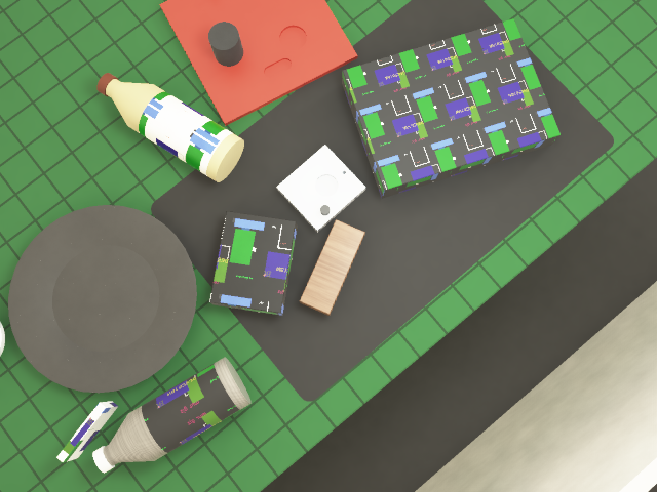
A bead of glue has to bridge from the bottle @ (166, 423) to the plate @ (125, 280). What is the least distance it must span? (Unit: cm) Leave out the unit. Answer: 3.0
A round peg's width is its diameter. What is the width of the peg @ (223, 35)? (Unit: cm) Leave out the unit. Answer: 4.2
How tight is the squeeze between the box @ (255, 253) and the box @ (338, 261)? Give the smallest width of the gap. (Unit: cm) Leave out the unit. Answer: 2.1
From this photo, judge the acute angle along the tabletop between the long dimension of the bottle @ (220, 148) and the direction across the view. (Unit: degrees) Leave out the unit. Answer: 33
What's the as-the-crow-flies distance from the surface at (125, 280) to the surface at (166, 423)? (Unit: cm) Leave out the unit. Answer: 21.1
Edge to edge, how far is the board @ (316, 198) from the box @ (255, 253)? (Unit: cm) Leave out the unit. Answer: 1.5
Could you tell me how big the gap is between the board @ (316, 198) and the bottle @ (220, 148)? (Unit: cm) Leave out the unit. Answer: 6.8
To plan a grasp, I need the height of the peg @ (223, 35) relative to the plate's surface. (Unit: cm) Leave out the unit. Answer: 5.1
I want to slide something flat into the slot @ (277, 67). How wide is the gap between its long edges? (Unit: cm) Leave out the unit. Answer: 1.9
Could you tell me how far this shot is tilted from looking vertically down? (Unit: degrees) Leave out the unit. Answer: 11
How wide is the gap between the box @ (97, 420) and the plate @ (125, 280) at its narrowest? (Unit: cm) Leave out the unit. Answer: 1.2
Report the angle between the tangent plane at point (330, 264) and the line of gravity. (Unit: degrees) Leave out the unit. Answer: 90
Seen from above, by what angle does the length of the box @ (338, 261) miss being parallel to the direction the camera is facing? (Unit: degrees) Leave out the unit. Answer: 25
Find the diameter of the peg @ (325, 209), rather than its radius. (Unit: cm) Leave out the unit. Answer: 1.3
